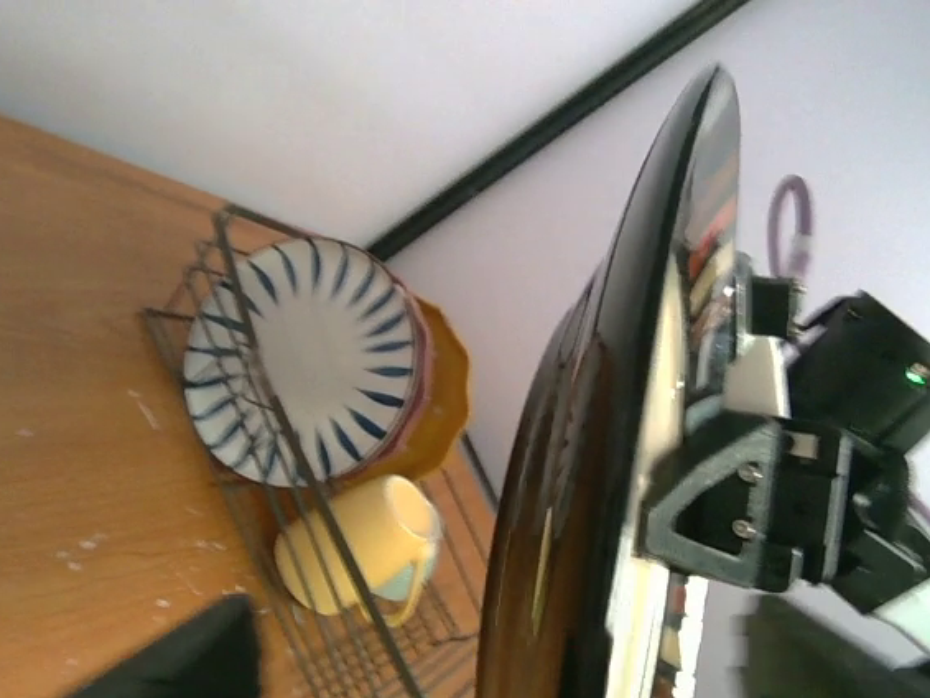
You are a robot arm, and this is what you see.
In the gripper's forward direction, the gap from the tips to the striped plate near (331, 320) measures 0.420 metres.
In the pointing direction, the distance still to close between the jaws and the yellow mug is 0.318 metres.
Relative to the jaws, the side-to-side position of the yellow mug is 0.083 metres left.
Relative to the end effector, the striped plate falls on the left.
